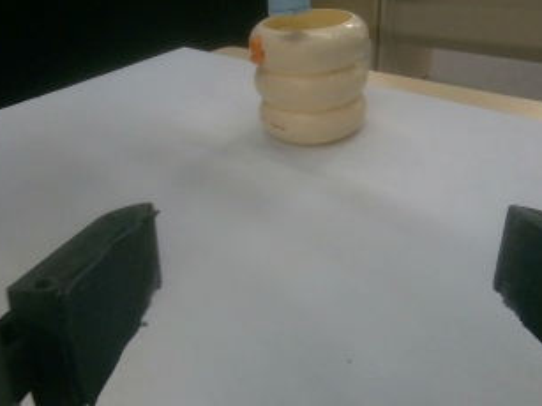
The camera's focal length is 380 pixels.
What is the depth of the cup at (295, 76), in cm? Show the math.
Real size ≈ 9.8 cm
Edge pixels: (255, 76), (368, 76)
Size in pixels = 368 - 255 = 113 px
Distance from the camera = focal length · real size / size in pixels = 380 · 9.8 / 113 = 33.0 cm
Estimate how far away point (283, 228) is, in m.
0.262
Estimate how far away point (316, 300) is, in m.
0.212
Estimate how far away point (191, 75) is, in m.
0.540
